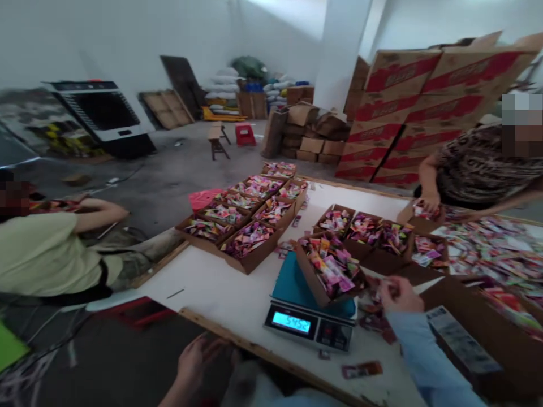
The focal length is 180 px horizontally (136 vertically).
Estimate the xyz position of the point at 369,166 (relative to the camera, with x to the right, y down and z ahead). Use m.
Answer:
(1.336, -0.659, 2.307)

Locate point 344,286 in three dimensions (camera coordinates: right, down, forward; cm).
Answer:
(17.9, 27.1, 42.1)

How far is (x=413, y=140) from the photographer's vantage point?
5.913ft

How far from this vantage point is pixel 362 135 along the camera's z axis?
201.2 centimetres

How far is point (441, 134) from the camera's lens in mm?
1580

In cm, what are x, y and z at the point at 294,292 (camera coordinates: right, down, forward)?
(8.4, 42.2, 62.8)

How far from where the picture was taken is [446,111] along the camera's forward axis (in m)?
1.439

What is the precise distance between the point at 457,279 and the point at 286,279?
1.566ft

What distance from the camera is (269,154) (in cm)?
316.0

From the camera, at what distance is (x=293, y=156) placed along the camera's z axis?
128.89 inches

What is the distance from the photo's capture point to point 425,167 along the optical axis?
920 mm

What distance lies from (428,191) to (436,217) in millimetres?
190

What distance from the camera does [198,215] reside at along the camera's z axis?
835 mm

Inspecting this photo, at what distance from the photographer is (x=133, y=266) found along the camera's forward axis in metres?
0.900
